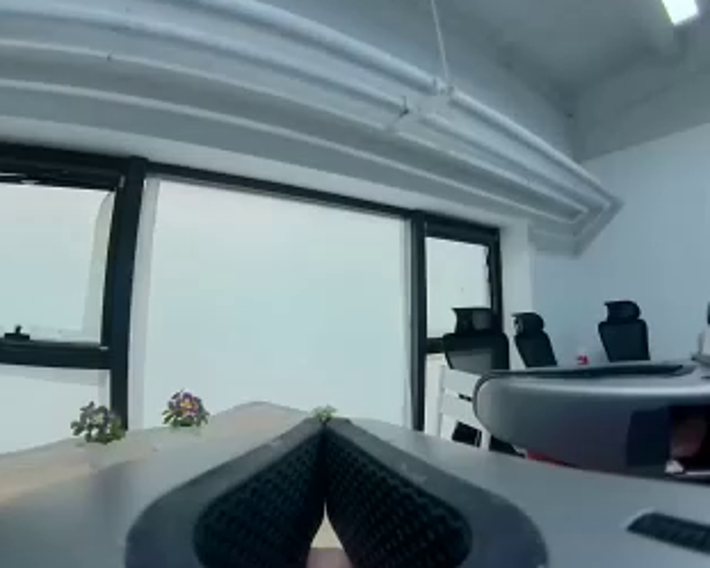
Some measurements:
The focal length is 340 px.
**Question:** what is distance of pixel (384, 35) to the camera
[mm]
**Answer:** 1749 millimetres

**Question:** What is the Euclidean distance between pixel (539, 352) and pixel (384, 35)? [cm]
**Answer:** 228 centimetres

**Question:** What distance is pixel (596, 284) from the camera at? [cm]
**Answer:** 286 centimetres

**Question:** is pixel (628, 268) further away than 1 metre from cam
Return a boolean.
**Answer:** true

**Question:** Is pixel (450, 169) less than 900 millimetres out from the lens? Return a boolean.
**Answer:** false

